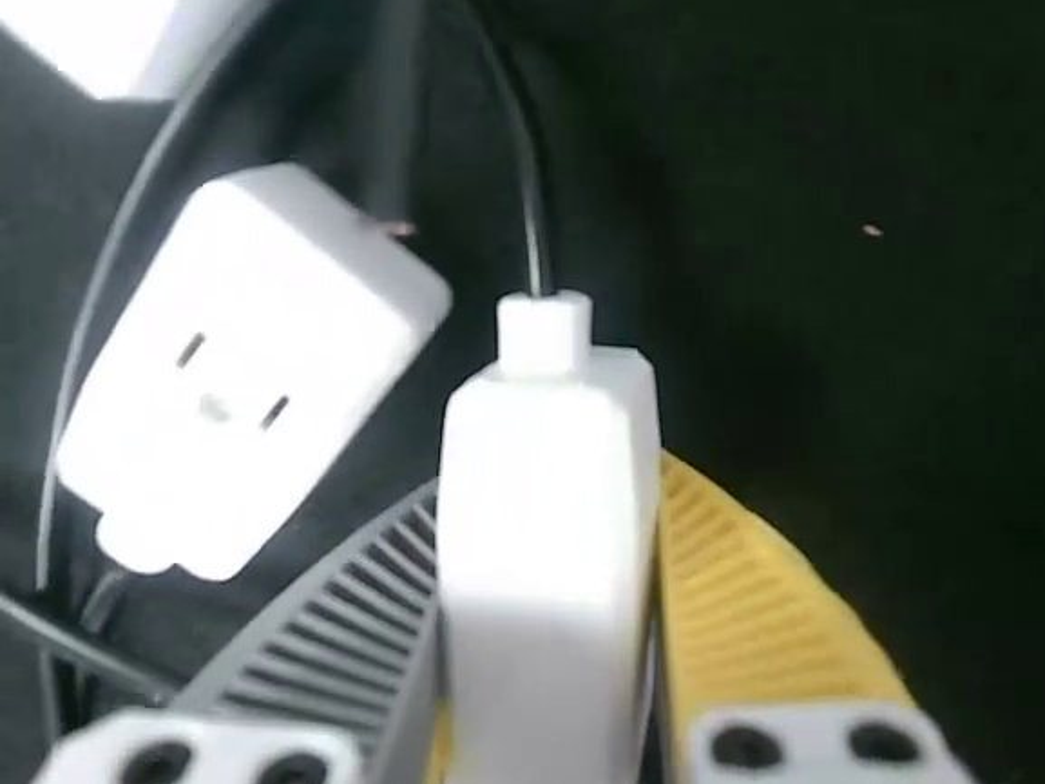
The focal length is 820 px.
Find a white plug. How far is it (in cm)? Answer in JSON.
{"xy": [276, 315], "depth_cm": 9.4}
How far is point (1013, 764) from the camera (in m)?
0.13
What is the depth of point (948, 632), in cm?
12.4
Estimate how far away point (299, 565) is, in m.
0.13
